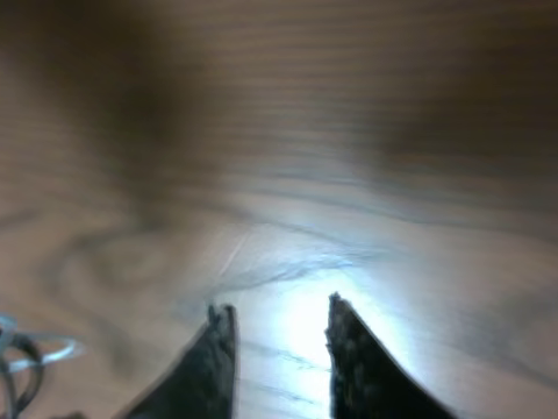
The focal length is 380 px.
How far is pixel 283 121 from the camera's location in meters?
0.161

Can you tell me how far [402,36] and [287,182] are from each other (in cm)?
7.2

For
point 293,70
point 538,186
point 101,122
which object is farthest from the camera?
point 101,122

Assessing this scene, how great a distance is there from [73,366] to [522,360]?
0.795 ft

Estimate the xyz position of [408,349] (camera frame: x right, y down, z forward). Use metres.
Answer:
(0.055, 0.059, 0.160)

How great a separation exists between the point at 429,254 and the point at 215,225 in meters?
0.096

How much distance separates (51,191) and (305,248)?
15.2cm

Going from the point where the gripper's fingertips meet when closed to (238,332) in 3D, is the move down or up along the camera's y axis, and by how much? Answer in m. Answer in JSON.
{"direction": "down", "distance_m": 0.026}

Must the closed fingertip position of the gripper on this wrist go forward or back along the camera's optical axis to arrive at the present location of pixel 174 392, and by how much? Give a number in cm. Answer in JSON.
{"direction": "back", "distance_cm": 3.6}

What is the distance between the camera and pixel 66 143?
0.668ft

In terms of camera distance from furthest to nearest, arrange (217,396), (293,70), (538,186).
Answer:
(293,70) > (538,186) > (217,396)

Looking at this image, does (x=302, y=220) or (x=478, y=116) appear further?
(x=302, y=220)

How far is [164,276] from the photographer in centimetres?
19.6

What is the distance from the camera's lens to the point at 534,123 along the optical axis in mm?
131

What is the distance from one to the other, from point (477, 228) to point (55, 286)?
0.755 feet

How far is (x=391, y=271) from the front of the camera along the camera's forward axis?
0.156 m

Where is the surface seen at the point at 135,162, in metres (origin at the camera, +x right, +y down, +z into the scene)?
(-0.073, -0.024, 0.190)

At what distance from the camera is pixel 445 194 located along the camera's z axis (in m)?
0.144

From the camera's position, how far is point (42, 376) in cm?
24.6

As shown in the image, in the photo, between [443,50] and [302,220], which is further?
[302,220]

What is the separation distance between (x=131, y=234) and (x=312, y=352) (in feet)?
0.360

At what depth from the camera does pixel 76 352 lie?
23.0 centimetres

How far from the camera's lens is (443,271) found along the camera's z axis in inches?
5.88

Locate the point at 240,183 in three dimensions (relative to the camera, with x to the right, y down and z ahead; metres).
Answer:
(-0.018, -0.012, 0.173)

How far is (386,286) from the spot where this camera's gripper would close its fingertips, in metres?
0.078

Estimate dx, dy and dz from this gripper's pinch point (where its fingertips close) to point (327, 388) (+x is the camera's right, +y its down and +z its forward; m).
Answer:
(0.024, 0.049, 0.081)

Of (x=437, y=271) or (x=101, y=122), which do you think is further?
(x=101, y=122)
